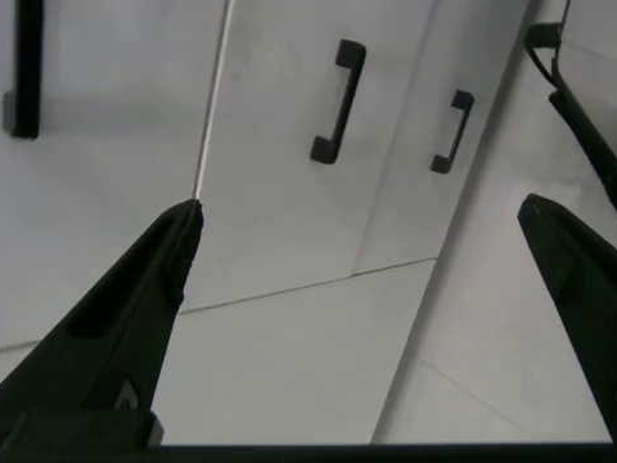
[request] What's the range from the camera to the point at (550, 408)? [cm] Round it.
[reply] 62 centimeters
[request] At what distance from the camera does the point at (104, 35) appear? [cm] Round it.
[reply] 23 centimeters
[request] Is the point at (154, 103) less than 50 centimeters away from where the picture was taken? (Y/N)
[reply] Y
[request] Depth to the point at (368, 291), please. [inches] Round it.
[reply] 19 inches
